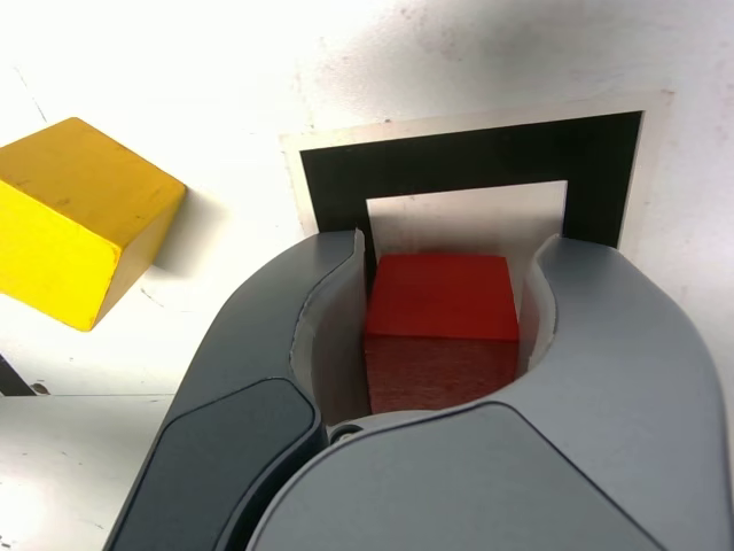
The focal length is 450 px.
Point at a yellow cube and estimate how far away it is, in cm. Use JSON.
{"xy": [87, 209], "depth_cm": 11.9}
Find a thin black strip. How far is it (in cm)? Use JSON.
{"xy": [587, 152], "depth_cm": 12.9}
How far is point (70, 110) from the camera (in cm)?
13.8
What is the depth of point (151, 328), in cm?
19.1
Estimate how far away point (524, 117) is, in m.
0.125
